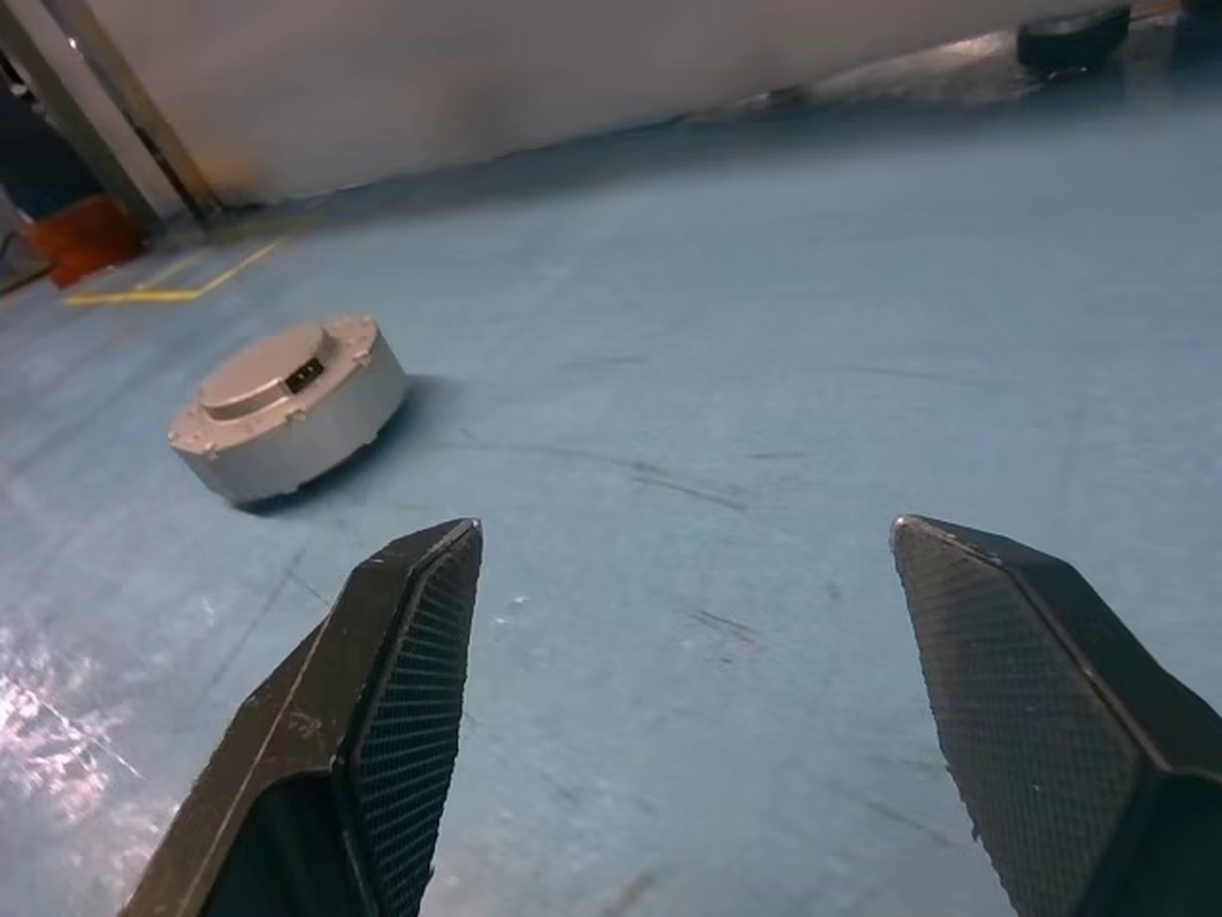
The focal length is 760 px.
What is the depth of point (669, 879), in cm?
13.6
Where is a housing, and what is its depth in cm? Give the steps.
Pixel: (289, 411)
Opposite edges: (191, 467), (389, 348)
Apparent size = sqrt((389 - 191)^2 + (467 - 348)^2) = 231 px
Actual size: about 9.0 cm
Distance from the camera = focal length * actual size / apparent size = 760 * 9.0 / 231 = 29.6 cm
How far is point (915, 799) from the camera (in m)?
0.132
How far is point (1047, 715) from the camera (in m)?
0.070
